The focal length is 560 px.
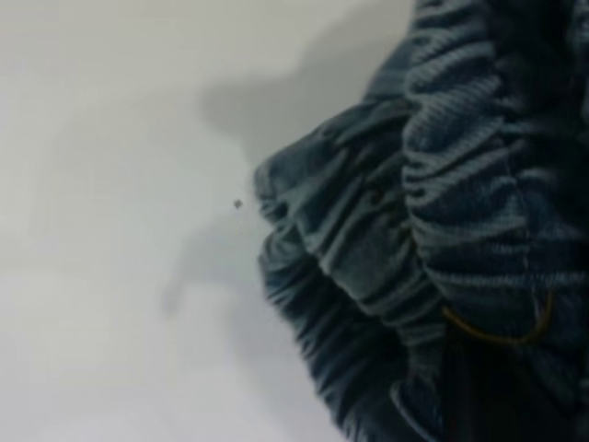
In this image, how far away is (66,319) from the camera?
15.46 inches

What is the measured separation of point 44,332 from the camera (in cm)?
39.3

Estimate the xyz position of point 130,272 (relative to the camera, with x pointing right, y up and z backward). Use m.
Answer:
(-0.117, -0.031, -0.390)

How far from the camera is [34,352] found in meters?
0.393

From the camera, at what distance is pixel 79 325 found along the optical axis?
1.286ft

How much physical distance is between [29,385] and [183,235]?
14.9 cm

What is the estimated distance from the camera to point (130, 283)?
1.279 feet

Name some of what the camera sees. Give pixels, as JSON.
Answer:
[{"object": "waistband", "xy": [460, 166]}]

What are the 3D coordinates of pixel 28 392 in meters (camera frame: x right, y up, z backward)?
(-0.187, -0.114, -0.393)

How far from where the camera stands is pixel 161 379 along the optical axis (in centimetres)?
38.9

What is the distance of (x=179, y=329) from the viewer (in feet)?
1.273

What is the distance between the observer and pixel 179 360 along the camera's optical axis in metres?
0.388
